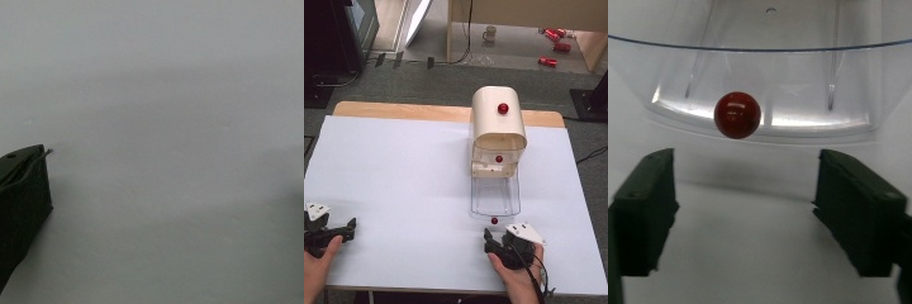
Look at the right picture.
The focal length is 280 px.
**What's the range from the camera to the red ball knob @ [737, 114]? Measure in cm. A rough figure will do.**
9 cm

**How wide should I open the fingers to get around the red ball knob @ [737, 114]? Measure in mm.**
17 mm

